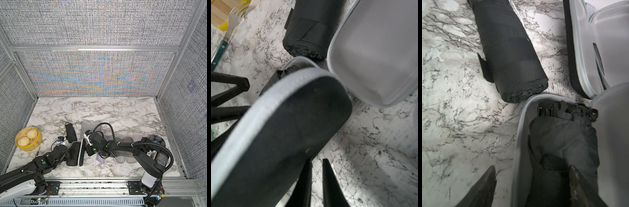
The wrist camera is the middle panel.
How far is the fork at (230, 19) from the fingertips, broken down into sideways, up-down and forward-back? Report lengths in meters.

0.213 metres left, 0.126 metres up, 0.271 metres forward

